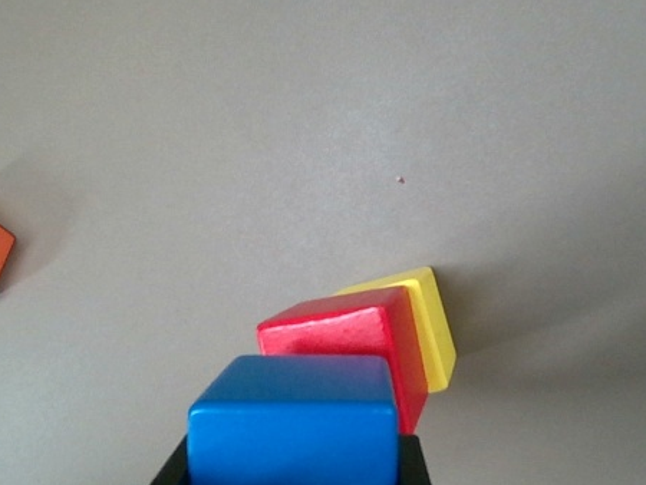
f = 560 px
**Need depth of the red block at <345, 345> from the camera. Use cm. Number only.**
18.1

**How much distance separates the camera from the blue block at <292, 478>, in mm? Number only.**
126

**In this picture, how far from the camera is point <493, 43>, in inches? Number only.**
10.4

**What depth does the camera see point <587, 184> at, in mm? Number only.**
254

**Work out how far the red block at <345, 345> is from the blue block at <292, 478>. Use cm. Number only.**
6.1

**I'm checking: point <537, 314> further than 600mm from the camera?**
Nope.

